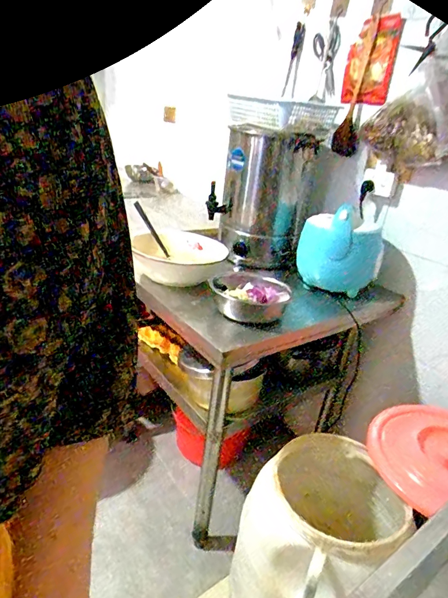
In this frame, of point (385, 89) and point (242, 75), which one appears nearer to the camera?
point (385, 89)

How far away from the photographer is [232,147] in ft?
4.08

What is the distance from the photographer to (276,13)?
51.60 inches

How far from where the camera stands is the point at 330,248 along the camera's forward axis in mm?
1146

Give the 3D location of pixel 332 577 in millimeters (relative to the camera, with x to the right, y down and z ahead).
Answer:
(203, 521, 755)

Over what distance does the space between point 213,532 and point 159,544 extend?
0.21 meters

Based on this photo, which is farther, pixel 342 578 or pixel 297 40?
pixel 297 40

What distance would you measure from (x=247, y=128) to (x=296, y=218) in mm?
298

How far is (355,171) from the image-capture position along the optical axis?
1.19 m

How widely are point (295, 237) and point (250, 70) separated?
2.114ft

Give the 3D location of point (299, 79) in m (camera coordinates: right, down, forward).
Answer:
(0.241, -0.698, 1.283)

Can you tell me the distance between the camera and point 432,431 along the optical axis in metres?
1.03

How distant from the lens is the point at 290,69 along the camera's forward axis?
1.31 metres

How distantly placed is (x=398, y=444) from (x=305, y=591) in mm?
401

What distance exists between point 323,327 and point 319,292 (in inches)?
4.45

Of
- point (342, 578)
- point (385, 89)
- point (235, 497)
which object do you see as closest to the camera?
point (342, 578)

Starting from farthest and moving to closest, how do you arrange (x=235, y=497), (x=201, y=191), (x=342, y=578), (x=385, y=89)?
(x=201, y=191), (x=235, y=497), (x=385, y=89), (x=342, y=578)

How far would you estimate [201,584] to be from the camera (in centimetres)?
117.9

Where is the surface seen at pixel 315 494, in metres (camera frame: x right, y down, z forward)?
(0.273, 0.581, 1.199)

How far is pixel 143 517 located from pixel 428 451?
35.03 inches

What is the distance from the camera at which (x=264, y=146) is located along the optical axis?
47.43 inches

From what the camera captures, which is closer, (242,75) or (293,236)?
(293,236)

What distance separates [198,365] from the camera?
105.3cm
